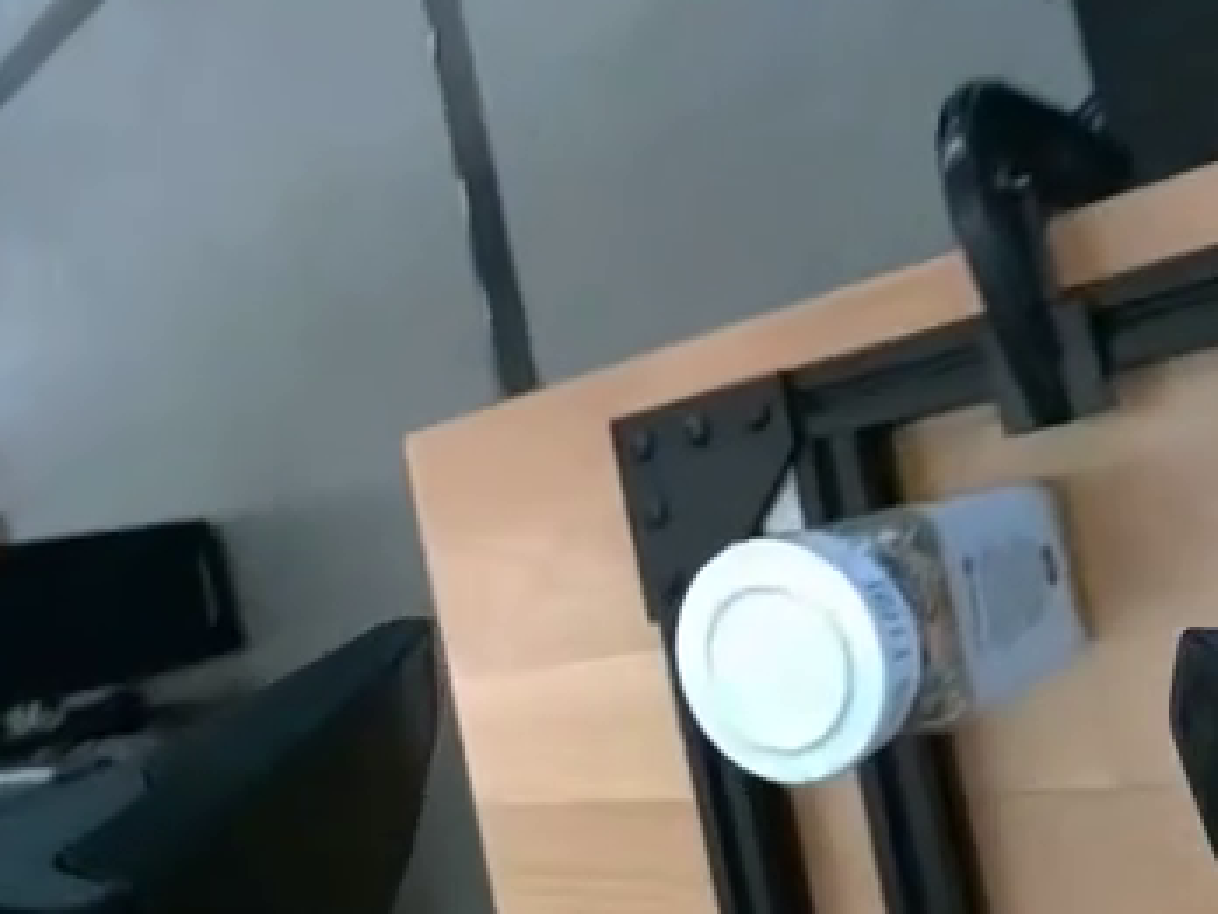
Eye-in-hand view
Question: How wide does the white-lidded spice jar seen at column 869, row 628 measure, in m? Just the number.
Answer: 0.038

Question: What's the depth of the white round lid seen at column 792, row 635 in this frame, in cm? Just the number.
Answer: 20.0

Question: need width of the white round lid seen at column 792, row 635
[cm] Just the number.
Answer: 4.5

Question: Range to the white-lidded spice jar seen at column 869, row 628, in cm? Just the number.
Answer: 19.3

